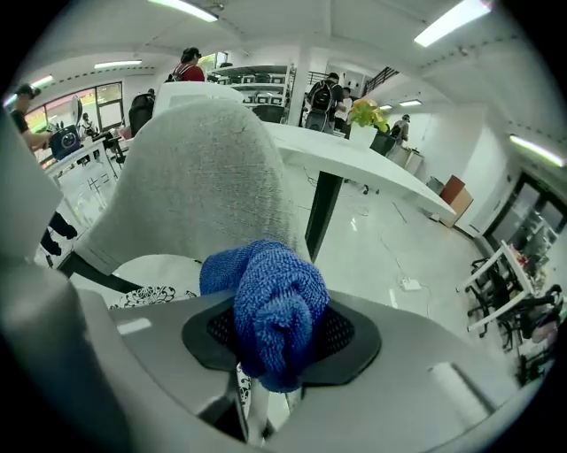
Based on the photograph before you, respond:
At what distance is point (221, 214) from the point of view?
14.6cm

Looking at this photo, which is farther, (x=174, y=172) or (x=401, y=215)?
(x=401, y=215)

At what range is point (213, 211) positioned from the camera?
146 mm

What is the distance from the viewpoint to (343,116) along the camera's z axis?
9.049 feet

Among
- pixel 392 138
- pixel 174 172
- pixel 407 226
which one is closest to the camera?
pixel 174 172

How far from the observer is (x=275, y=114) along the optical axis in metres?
1.731

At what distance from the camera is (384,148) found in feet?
4.679

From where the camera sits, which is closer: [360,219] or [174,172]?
[174,172]

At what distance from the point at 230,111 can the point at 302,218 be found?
4.164ft

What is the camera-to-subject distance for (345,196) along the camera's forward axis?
6.004ft

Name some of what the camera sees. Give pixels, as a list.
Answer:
- blue cloth (270, 310)

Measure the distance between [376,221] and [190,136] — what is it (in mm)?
1925

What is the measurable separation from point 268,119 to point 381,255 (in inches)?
93.49

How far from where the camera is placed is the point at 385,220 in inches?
62.65

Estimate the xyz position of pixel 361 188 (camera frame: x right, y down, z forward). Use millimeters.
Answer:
(1406, -615, 2170)

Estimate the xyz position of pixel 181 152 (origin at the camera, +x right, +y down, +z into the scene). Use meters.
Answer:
(-0.122, -0.083, 0.126)

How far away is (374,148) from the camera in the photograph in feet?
4.977

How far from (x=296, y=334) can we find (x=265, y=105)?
252.8cm
